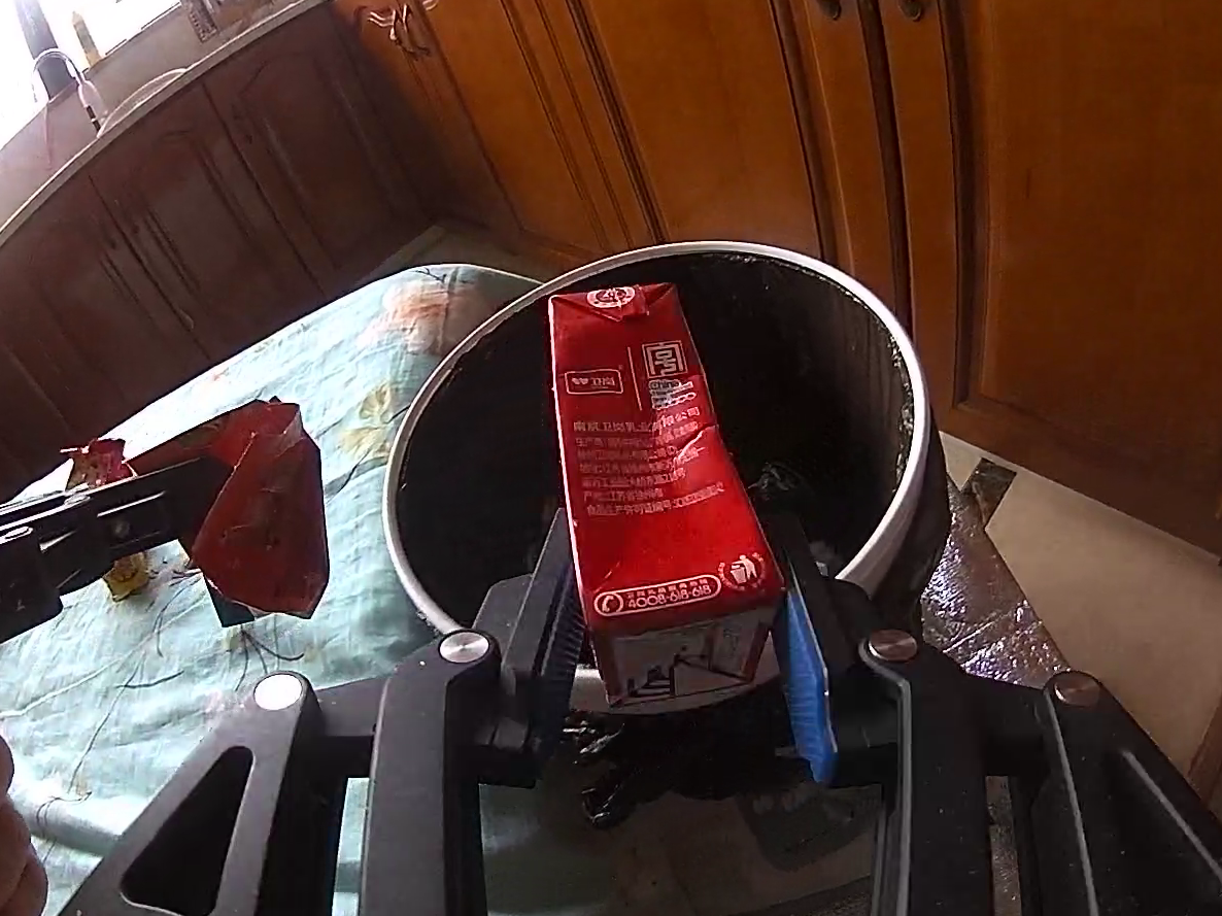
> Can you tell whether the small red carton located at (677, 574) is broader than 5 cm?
No.
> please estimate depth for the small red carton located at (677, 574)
9.5 cm.
